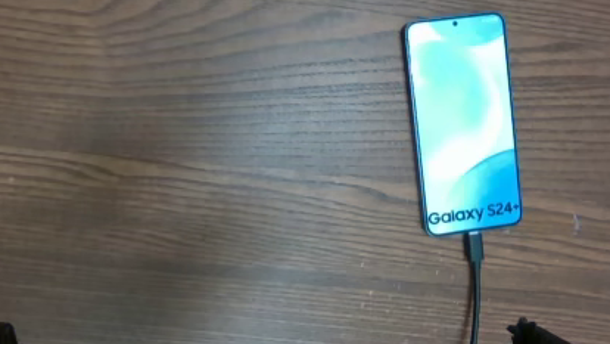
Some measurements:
Query: need width of the slim light-blue-screened smartphone
Result: 0.073 meters
Query: The slim light-blue-screened smartphone — real length?
Result: 0.155 meters
